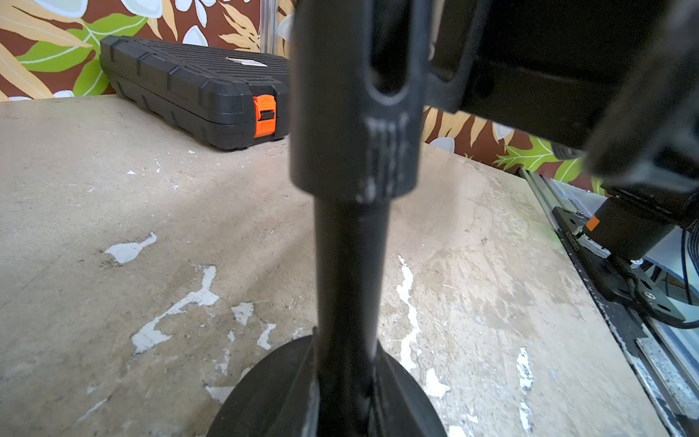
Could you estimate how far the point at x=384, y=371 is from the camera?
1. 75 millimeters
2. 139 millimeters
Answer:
1. 75 millimeters
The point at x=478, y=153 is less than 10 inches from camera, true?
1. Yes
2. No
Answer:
2. No
